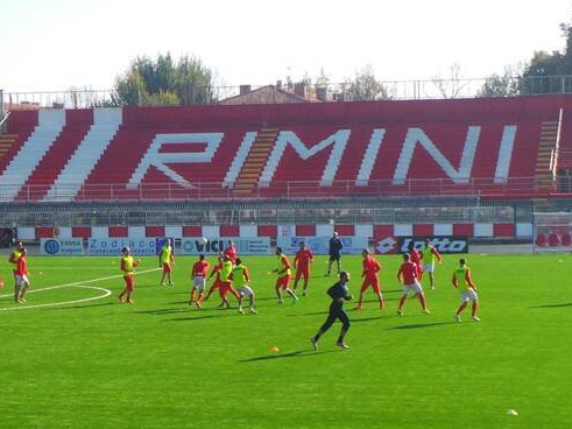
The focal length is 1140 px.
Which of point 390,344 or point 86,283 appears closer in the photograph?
point 390,344

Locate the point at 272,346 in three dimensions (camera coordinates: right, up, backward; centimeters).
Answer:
(-34, -320, -2767)

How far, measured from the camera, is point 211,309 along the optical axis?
36351 mm

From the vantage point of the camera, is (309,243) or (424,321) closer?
(424,321)

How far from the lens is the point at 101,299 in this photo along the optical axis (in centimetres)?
4076

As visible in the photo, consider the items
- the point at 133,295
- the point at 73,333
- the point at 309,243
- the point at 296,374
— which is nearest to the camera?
the point at 296,374

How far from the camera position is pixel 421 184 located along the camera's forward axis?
247 ft

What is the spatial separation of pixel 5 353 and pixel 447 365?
10.5 metres

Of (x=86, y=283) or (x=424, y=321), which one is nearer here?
(x=424, y=321)

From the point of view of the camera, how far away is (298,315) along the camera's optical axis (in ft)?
113

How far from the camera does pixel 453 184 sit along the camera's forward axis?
74.8m

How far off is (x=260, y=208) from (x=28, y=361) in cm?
4640

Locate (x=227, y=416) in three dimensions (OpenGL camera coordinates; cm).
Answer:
(-100, -348, -1965)

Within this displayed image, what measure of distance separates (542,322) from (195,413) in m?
14.5

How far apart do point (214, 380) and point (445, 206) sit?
47.8 metres

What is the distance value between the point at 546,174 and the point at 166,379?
178 ft

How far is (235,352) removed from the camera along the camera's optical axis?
2677 cm

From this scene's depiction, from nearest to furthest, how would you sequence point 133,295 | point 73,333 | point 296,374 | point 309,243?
point 296,374 → point 73,333 → point 133,295 → point 309,243

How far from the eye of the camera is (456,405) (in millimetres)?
20302

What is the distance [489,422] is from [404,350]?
25.5 ft

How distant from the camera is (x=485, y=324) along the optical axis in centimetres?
3130

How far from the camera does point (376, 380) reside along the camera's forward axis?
22.8 metres

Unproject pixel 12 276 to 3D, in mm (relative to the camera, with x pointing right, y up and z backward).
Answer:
(-12627, -2876, -52426)
